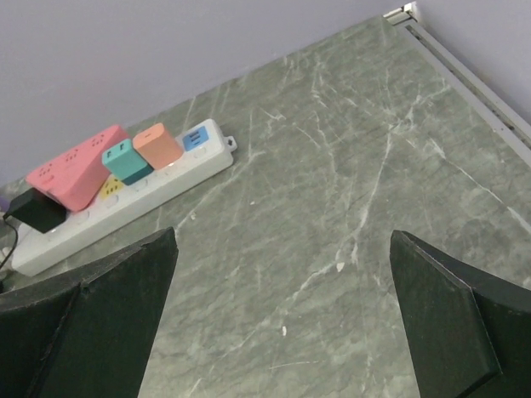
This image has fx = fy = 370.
fingertips to the white power strip, forward component along the approach axis only? A rough figure will do.
Answer: Estimated 6 in.
The white power strip, relative to the gripper: left side or right side?
Answer: The white power strip? left.
